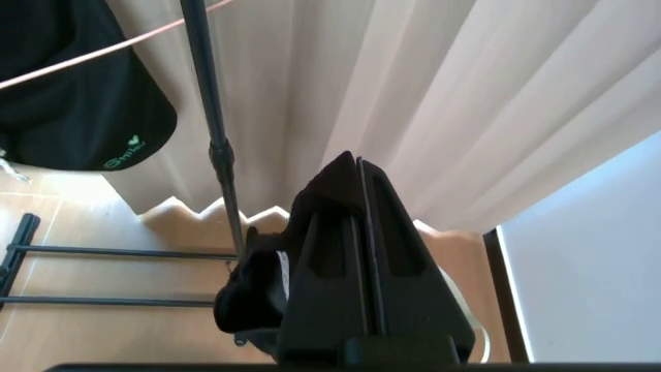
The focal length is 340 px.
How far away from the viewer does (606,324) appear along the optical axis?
91.7 cm

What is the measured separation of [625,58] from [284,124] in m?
0.733

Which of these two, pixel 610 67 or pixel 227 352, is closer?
pixel 610 67

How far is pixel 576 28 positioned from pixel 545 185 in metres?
0.639

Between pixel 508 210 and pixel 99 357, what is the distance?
57.67 inches

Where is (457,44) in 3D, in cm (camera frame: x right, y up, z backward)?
(22.9, 25.4, -58.8)

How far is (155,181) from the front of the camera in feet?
3.592

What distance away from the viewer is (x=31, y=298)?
1057 mm

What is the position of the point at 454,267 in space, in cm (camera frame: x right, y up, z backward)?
(53.5, -33.3, -140.5)

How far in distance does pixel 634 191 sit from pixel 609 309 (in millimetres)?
331

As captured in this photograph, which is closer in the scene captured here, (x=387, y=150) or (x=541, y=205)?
(x=387, y=150)

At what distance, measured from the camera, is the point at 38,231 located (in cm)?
115.7

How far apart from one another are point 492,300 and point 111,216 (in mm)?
1528

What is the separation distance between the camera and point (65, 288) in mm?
1094

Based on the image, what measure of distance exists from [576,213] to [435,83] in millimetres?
732

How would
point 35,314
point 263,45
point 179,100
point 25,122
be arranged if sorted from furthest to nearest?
point 35,314 → point 179,100 → point 263,45 → point 25,122

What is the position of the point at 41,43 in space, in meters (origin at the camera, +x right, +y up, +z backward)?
(-0.385, 0.194, -0.444)

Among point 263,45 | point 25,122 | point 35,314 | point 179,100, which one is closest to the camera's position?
point 25,122

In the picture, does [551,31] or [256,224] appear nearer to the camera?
[551,31]

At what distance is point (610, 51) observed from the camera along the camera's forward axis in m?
0.607

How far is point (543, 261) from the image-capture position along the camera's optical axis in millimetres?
1148

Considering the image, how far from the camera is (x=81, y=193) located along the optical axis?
49.51 inches

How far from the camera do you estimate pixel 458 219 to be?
1.342 meters
